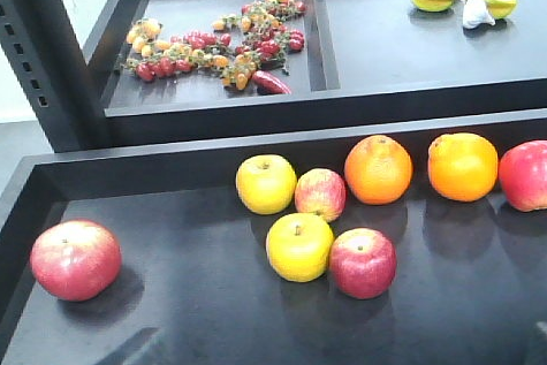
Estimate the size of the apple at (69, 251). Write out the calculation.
Actual size ≈ 9.3 cm
Opposite edges: (47, 229), (105, 287)
Apparent size = sqrt((105 - 47)^2 + (287 - 229)^2) = 82 px
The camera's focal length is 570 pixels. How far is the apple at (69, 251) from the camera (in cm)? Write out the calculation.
Distance from the camera = focal length * actual size / apparent size = 570 * 9.3 / 82 = 64.6 cm
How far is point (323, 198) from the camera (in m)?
0.72
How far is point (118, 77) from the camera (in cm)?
106.4
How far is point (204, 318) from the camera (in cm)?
64.9
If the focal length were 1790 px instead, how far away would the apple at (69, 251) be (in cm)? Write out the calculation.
Distance from the camera = focal length * actual size / apparent size = 1790 * 9.3 / 82 = 203.0 cm
